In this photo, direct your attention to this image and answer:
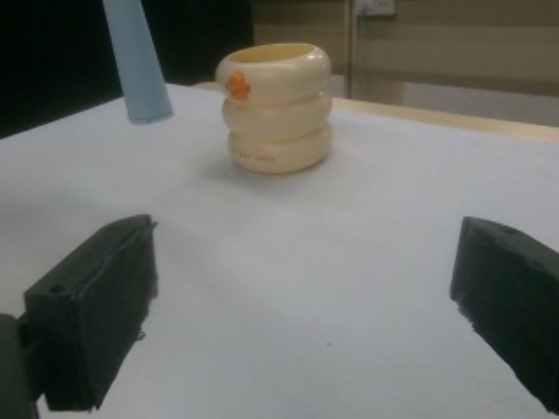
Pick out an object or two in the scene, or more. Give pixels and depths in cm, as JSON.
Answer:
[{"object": "cup", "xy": [278, 107], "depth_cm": 31.6}]

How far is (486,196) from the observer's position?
295 millimetres

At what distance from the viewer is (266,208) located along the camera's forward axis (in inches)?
12.07

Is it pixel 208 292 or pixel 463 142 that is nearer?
pixel 208 292

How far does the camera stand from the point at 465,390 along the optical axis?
171mm

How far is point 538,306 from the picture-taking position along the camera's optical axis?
0.238 feet

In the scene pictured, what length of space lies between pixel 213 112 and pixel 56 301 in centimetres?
47.4

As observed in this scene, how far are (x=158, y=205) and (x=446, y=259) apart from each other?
229 mm

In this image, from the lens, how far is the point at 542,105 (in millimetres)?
1420

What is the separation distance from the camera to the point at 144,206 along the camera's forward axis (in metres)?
0.324

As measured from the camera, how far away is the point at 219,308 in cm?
22.3

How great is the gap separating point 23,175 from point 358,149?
0.355 m

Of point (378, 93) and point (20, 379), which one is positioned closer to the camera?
point (20, 379)

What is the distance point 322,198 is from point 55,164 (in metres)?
0.304

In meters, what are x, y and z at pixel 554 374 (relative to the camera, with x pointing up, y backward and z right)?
(-0.030, -0.070, 0.050)

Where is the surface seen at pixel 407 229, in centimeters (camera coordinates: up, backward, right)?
(-1.4, -26.9, 9.0)

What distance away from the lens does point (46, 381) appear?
6.5cm

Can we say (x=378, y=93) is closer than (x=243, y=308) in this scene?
No
